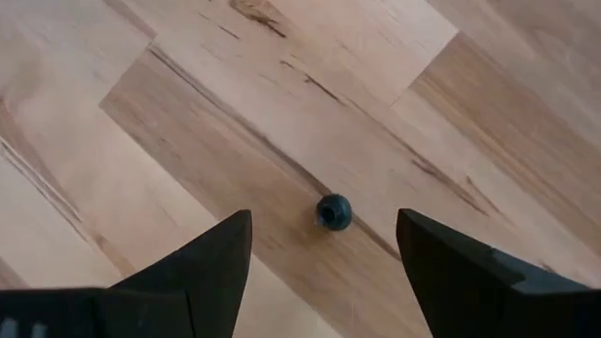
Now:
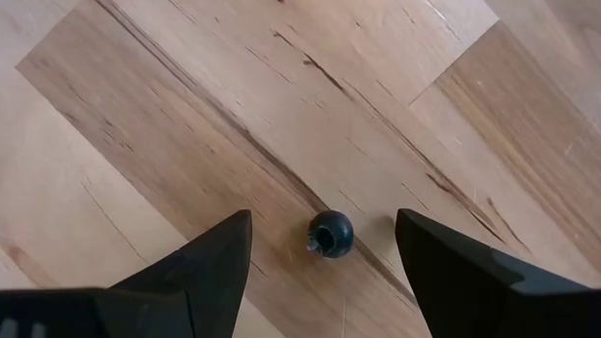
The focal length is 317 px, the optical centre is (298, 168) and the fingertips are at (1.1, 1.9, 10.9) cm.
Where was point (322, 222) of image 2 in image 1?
[325, 202]
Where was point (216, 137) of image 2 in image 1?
[242, 144]
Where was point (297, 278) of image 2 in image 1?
[310, 251]
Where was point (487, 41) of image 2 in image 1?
[451, 49]
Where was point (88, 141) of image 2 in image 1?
[148, 154]
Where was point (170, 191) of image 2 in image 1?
[210, 188]
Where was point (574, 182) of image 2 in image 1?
[544, 159]
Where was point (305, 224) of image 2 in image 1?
[312, 206]
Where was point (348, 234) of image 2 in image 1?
[347, 211]
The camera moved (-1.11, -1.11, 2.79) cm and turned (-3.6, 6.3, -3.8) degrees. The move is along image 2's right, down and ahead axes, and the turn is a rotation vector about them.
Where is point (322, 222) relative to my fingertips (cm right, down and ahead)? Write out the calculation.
In image 1: (325, 202)
Lens distortion: small
Without the rotation = (325, 202) rotated by (3.6, -6.3, 3.8) degrees = (288, 182)
Shift in y = 182 - 222 = -40 px
Pixels from centre = 182 - 168 = 14 px
Depth = (focal length * move down - pixels from centre * move ahead) / shift = (317 * (-1.11) - 14 * 2.79) / (-40) = (-351.87 - 39.06) / (-40) = -390.93 / (-40) = 9.8 cm
Right of the camera = (x - centre x) * depth / focal length = (322 - 298) * 9.8 / 317 = 0.7 cm
Down from the camera = (y - centre y) * depth / focal length = (222 - 168) * 9.8 / 317 = 1.7 cm
From the fingertips = (right, down, depth) - fingertips = (0.7, 1.7, 9.8) - (1.1, 1.9, 10.9) = (-0.4, -0.2, -1.1) cm
Would closing now pinch that exact spot? yes
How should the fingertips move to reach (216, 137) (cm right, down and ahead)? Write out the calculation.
In image 1: (242, 144)
Lens distortion: small
Without the rotation = (242, 144) rotated by (3.6, -6.3, 3.8) degrees = (207, 118)
Shift in y = 118 - 137 = -19 px
Pixels from centre = 118 - 168 = -50 px
Depth = (focal length * move down - pixels from centre * move ahead) / shift = (317 * (-1.11) - (-50) * 2.79) / (-19) = (-351.87 - (-139.5)) / (-19) = -212.37 / (-19) = 11.2 cm
Right of the camera = (x - centre x) * depth / focal length = (216 - 298) * 11.2 / 317 = -2.9 cm
Down from the camera = (y - centre y) * depth / focal length = (137 - 168) * 11.2 / 317 = -1.1 cm
From the fingertips = (right, down, depth) - fingertips = (-2.9, -1.1, 11.2) - (1.1, 1.9, 10.9) = (-4.0, -3.0, 0.3) cm
Would closing now pinch that exact spot? no
